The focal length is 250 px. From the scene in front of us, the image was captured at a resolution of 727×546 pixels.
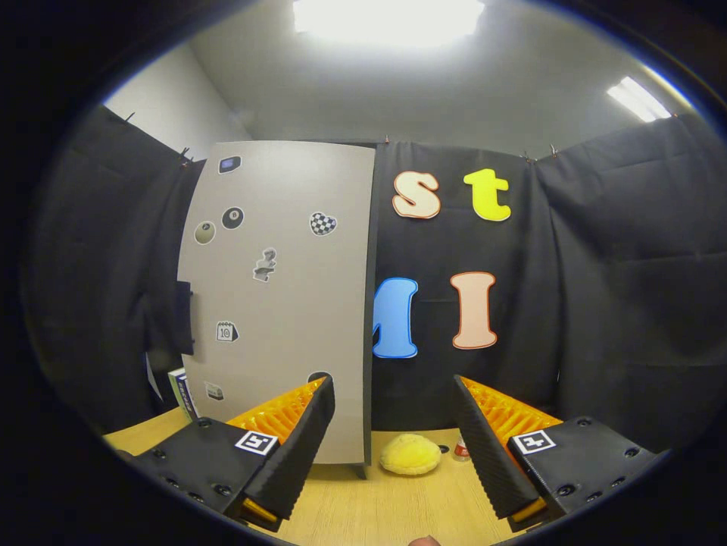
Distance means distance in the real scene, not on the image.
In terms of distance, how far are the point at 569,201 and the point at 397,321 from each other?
0.766 m

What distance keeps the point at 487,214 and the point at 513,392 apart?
723 millimetres

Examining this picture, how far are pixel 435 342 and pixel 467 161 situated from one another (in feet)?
2.583

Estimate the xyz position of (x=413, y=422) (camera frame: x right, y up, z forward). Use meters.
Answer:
(0.155, -0.591, 0.697)

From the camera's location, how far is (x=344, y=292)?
0.363 m

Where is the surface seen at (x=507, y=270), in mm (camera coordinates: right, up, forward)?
(474, 14, 728)

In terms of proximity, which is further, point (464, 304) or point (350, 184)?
point (464, 304)

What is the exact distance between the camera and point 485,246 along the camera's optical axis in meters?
0.758

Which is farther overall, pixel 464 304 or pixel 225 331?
pixel 464 304

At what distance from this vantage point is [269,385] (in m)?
0.349

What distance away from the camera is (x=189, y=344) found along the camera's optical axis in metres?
0.344

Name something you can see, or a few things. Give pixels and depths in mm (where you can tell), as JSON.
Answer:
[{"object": "soft yellow slipper", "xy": [410, 454], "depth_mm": 438}, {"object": "box", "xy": [181, 392]}, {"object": "small bottle", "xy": [461, 450]}, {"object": "cabinet", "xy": [285, 303], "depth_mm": 365}, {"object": "wooden worktop", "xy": [361, 508]}]

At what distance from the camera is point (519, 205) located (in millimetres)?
748

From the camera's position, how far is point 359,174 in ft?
1.265

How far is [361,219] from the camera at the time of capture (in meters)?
0.376

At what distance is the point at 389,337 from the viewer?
2.484 feet

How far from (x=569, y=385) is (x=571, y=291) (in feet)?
1.162

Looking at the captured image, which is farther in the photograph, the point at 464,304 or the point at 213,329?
the point at 464,304
